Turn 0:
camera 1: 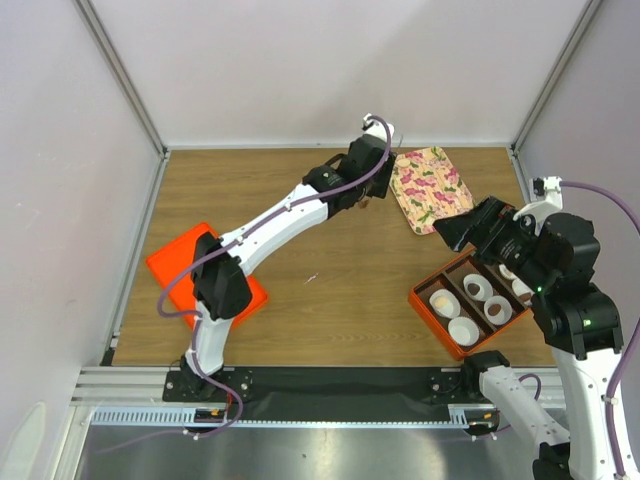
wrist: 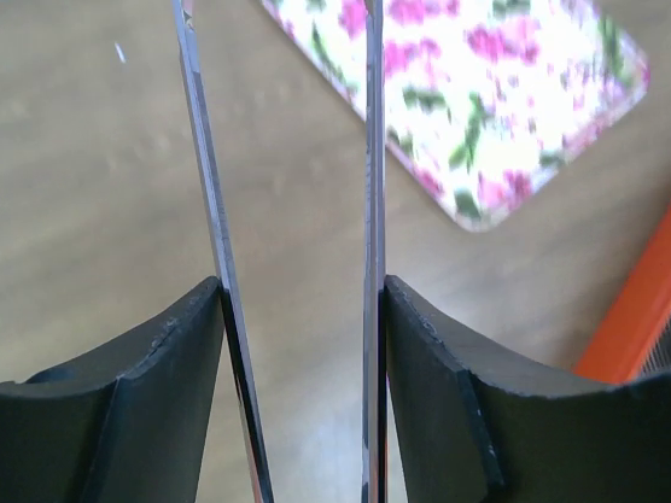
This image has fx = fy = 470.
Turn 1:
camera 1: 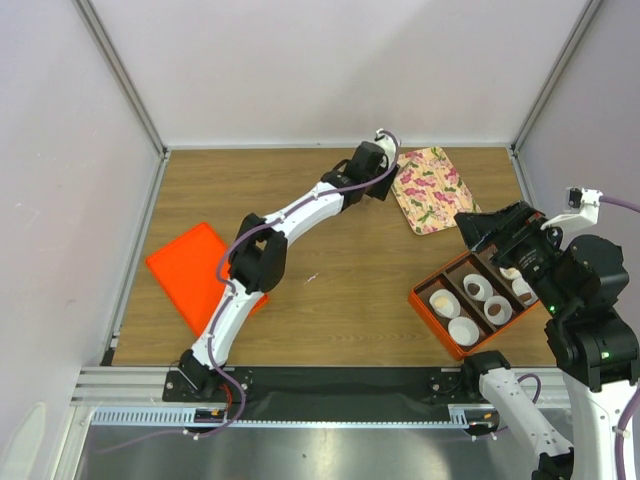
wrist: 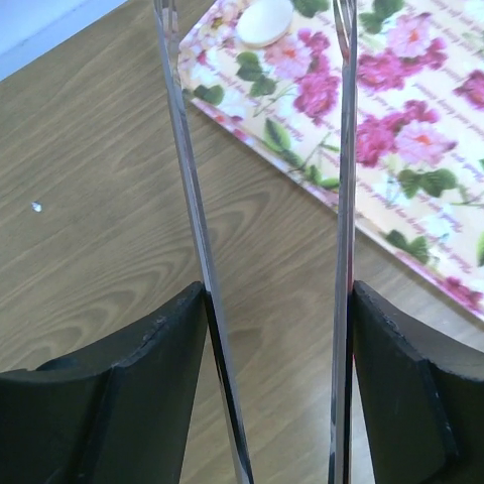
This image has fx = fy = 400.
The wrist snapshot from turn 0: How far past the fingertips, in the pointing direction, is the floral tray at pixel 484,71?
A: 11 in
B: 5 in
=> A
